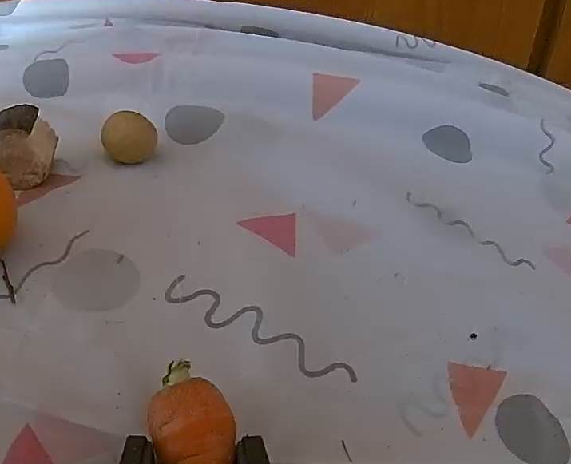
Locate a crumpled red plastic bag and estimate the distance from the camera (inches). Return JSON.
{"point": null, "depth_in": null}

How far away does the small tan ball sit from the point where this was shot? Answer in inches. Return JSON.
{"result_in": 8.2}

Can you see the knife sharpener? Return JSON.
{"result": false}

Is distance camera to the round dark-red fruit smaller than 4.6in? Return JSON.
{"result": null}

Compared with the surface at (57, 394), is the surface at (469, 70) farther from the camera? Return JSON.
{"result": true}

